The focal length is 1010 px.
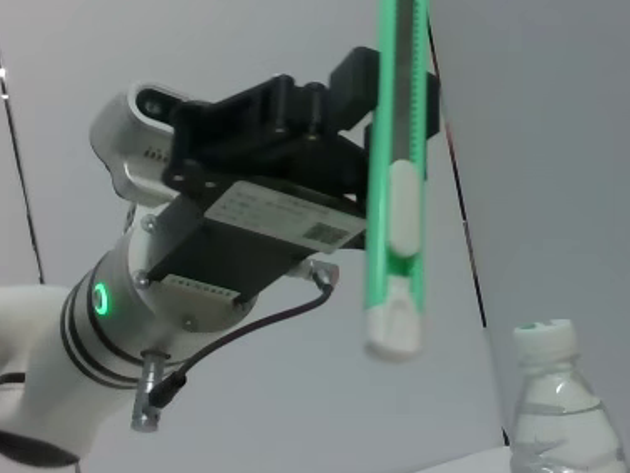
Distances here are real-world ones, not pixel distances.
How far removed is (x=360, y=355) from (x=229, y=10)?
34.6 cm

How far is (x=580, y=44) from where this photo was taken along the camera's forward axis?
804 millimetres

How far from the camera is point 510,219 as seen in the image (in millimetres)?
941

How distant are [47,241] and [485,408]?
450mm

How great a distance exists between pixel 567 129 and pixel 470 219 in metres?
0.194

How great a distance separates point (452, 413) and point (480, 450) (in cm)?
4.8

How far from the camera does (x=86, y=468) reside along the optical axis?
887 mm

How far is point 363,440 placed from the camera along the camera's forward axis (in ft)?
3.169

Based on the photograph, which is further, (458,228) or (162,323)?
(458,228)

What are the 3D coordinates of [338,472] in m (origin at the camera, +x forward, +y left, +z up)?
(0.956, -0.022, -0.221)

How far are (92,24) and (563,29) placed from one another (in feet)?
1.333

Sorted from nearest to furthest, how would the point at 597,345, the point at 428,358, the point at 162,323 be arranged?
the point at 162,323 → the point at 597,345 → the point at 428,358

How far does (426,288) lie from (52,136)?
37.7 cm

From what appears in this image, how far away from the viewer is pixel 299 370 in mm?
949

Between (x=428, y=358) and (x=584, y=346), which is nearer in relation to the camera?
(x=584, y=346)

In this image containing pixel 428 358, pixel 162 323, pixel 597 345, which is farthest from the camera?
pixel 428 358

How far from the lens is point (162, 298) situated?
1.553 feet

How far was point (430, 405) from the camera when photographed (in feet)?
3.249

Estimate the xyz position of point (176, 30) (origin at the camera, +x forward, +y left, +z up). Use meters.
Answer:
(0.924, 0.125, 0.186)

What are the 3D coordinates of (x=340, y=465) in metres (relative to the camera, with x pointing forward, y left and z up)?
(0.957, -0.024, -0.215)

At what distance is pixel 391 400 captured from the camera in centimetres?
97.8

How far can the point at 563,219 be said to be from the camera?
2.835ft
